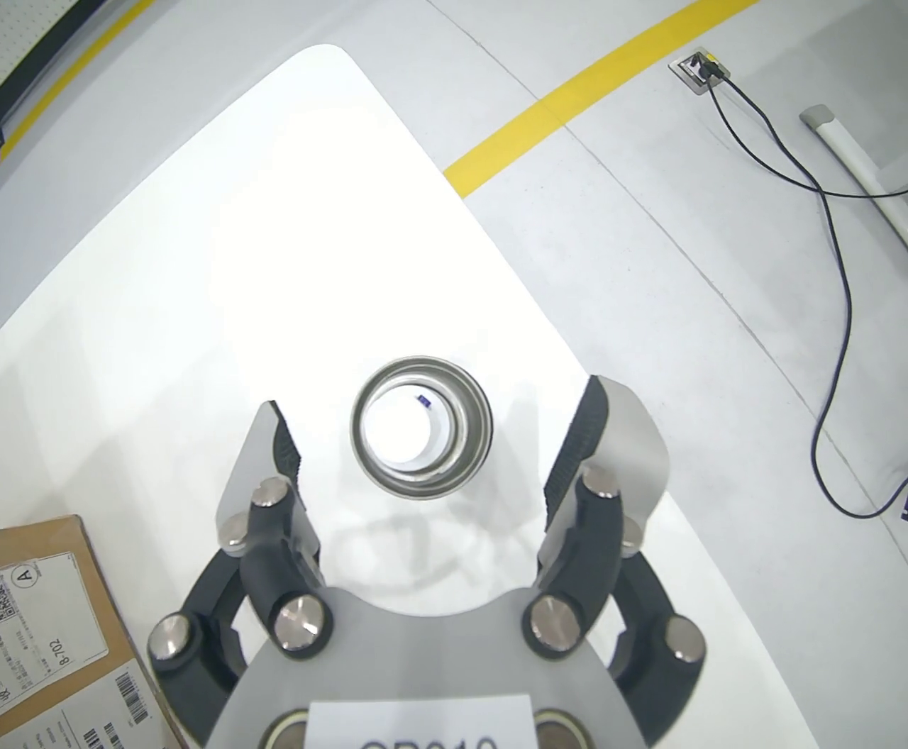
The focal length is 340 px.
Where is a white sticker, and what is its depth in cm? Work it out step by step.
Location: (423, 722)
Edges: (308, 721), (533, 721)
Span in pixels = 533 − 308 = 225 px
Physical span ≈ 3.4 cm
Depth = focal length × physical span ÷ span in pixels = 340 × 3.4 ÷ 225 = 5.1 cm
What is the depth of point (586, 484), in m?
0.074
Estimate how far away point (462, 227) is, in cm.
20.2
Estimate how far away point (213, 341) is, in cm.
22.0
